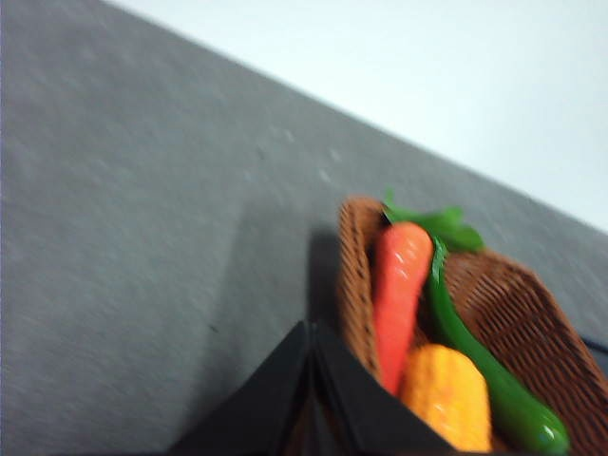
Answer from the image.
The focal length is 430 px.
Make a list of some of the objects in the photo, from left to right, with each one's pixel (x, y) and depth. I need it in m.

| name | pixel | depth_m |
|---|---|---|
| orange carrot | [404, 251] | 0.305 |
| brown wicker basket | [503, 302] | 0.376 |
| green cucumber | [527, 423] | 0.262 |

